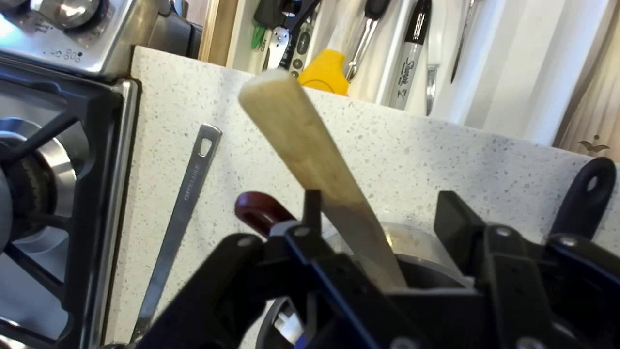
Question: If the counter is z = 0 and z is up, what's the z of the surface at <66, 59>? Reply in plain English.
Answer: Its height is 0.035 meters.

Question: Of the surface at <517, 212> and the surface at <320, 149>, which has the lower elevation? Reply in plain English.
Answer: It's the surface at <517, 212>.

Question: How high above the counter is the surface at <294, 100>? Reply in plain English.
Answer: It's 0.188 meters up.

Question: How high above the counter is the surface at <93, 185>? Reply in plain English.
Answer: It's 0.035 meters up.

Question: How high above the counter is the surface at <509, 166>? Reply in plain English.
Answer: It's 0.000 meters up.

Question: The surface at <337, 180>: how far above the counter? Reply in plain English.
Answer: It's 0.165 meters up.

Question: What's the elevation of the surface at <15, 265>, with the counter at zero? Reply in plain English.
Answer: It's 0.040 meters up.

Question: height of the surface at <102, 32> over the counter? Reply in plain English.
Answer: Its height is 0.024 meters.

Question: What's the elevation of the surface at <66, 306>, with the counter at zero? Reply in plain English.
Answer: It's 0.044 meters up.

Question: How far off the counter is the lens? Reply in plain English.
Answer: It's 0.314 meters up.

